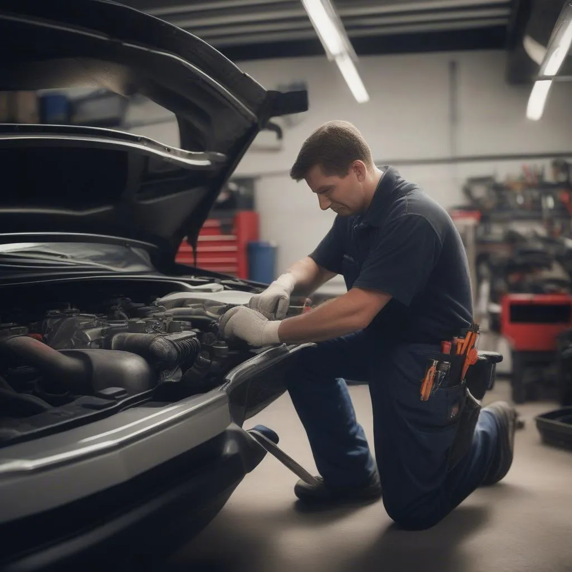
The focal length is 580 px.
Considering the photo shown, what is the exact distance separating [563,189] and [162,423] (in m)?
4.58

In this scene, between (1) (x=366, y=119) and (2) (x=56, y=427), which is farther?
(1) (x=366, y=119)

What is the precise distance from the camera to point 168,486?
3.51 feet

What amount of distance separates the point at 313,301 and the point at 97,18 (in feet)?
11.5

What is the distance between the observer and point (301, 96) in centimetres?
184

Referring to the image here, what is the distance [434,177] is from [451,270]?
3886 millimetres

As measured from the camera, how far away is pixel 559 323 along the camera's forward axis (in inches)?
134

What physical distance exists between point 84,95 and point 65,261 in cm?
380

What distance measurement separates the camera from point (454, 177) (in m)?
5.29

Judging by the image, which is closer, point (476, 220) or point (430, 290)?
point (430, 290)

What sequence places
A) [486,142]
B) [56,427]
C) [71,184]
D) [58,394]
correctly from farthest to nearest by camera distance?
[486,142], [71,184], [58,394], [56,427]

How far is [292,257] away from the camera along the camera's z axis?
5.79m

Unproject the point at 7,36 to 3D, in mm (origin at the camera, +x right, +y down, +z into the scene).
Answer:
(-614, -551, 1283)

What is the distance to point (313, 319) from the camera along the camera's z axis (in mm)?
1490

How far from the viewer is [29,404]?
1037 millimetres

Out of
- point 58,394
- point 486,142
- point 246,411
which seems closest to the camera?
point 58,394

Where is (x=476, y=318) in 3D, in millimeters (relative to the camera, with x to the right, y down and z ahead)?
(1498, 257, 4570)

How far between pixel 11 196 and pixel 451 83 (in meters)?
4.59

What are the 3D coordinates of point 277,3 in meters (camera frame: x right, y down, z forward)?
(-0.06, -2.09, 4.29)

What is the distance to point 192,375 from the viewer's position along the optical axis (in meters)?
1.31

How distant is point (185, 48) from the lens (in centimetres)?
153

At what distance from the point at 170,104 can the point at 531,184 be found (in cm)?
387

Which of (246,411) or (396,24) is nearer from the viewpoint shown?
(246,411)
